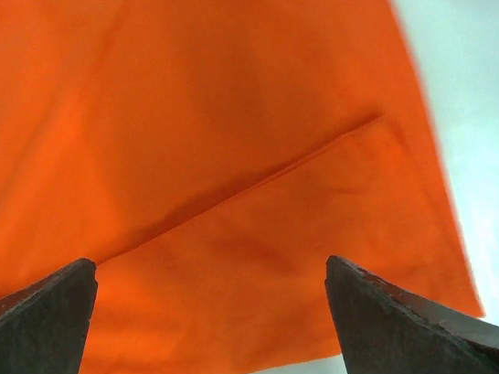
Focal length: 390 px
[request] how far ahead of the gripper tips is the orange t-shirt @ (183, 141) along its axis
A. 8 centimeters
B. 13 centimeters
C. 20 centimeters
[reply] B. 13 centimeters
[request] Is the orange t-shirt @ (183, 141) left or right of the gripper, and by how much? Roughly is fine.
[reply] 2 centimeters to the left.
